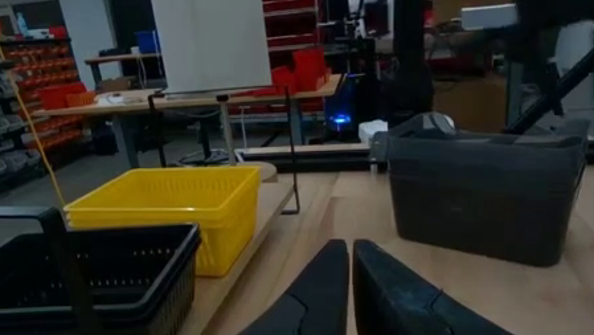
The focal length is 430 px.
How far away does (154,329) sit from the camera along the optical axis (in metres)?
0.264

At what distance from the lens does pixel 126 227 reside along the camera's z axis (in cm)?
34.5

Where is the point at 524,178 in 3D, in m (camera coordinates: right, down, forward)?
(0.214, 0.010, 0.391)

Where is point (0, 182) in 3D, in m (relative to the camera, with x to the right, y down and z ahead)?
(-2.446, 0.125, 3.625)

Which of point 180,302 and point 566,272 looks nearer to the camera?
point 180,302

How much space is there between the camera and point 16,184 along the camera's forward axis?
3695 mm

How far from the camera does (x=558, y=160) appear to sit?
0.371 meters

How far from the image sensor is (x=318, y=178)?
756 mm

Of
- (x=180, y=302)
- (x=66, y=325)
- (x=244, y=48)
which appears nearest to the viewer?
(x=66, y=325)

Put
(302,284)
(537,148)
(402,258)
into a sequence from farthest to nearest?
(402,258), (537,148), (302,284)

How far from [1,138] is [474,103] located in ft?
12.263

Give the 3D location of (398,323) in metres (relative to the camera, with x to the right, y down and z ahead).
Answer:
(0.016, 0.025, 0.067)

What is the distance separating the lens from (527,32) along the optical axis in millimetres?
377

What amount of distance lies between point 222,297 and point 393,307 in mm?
316

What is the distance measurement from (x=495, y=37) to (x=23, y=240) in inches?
17.64

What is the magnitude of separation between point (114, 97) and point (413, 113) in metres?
2.599

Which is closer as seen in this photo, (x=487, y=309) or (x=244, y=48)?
(x=487, y=309)

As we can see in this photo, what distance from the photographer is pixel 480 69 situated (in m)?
2.416

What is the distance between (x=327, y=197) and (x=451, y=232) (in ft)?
0.776

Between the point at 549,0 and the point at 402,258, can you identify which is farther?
the point at 402,258

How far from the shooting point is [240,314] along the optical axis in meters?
0.386

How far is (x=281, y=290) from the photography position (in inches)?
16.56

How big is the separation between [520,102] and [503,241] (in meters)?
2.094
